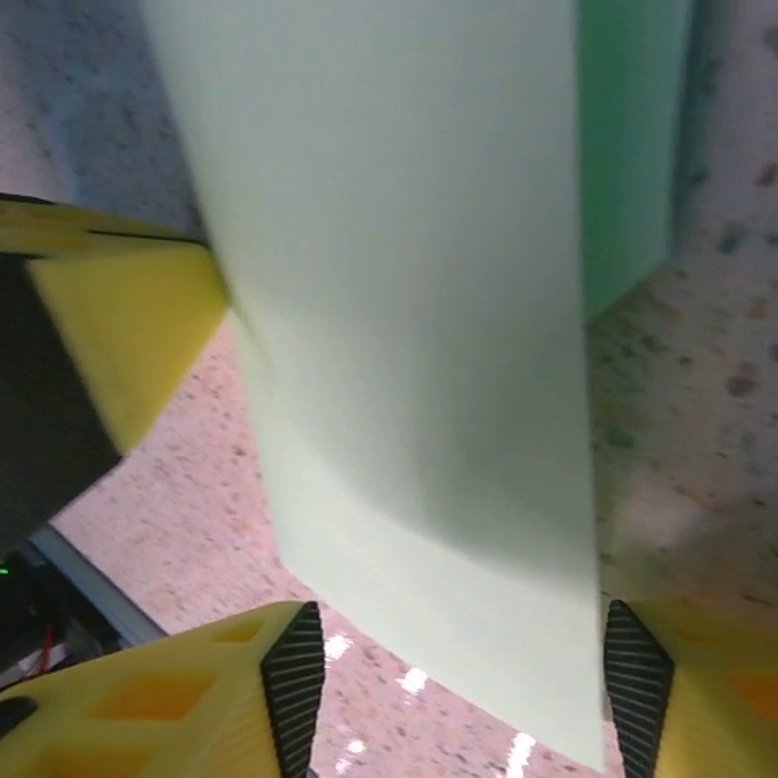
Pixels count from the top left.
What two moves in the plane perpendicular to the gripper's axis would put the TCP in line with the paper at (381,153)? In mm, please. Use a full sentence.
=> The sideways and vertical offset from the gripper's axis to the paper at (381,153) is 12 mm left and 63 mm up.
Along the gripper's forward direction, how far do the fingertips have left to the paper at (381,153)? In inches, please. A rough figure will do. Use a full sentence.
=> The approach-axis offset between the TCP and the paper at (381,153) is 1 in.
